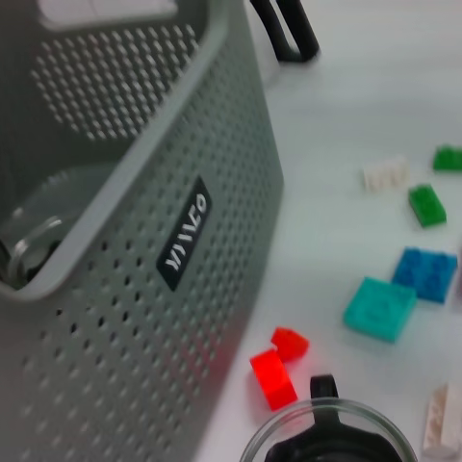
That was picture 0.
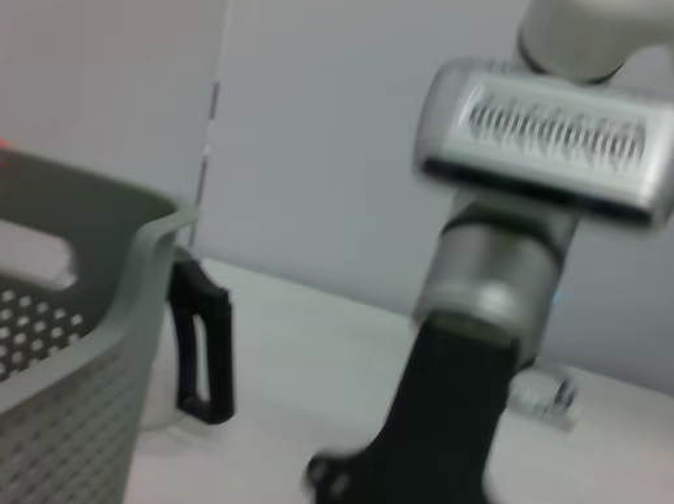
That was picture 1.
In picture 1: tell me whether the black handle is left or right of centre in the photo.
left

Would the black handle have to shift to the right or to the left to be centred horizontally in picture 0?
left

